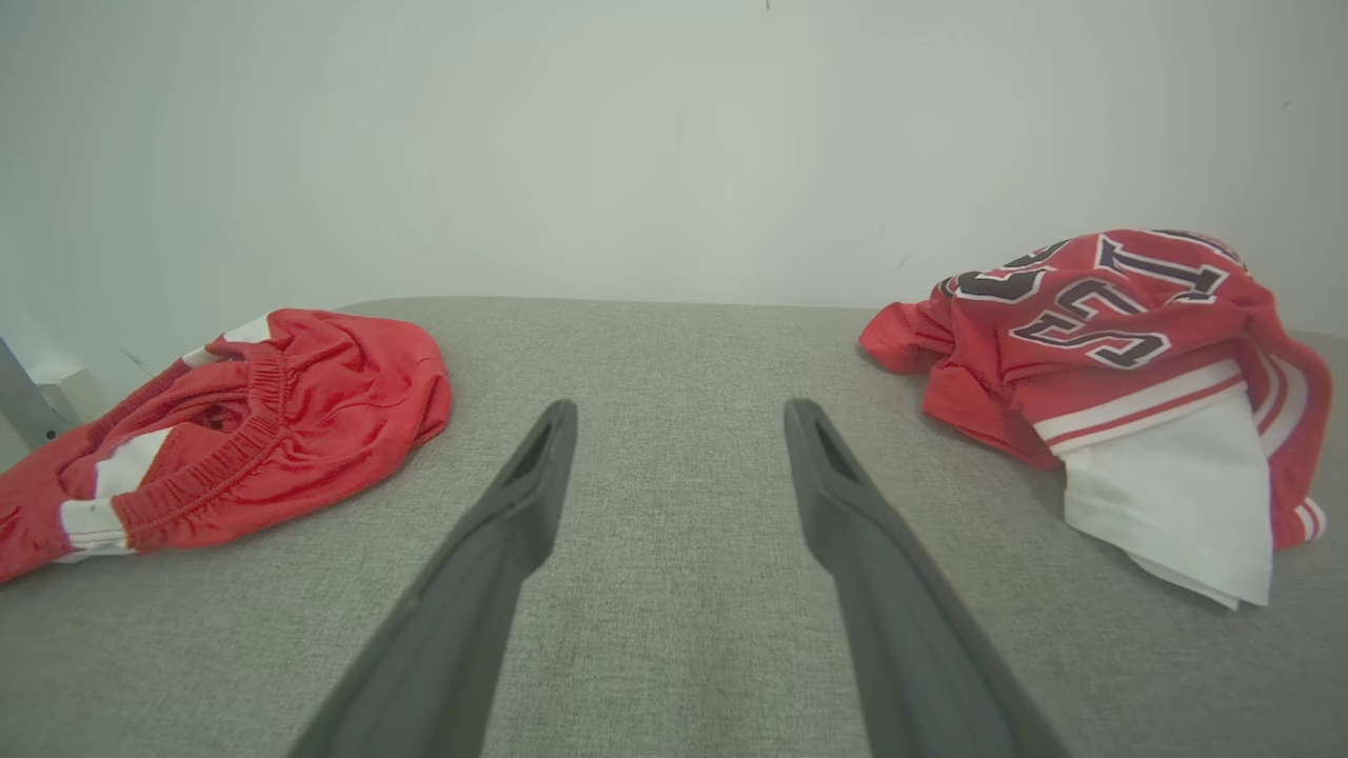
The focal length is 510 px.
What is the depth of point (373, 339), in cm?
34.2
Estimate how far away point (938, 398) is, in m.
0.294
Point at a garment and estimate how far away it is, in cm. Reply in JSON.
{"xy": [1107, 351], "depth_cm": 23.2}
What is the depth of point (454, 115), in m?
0.551
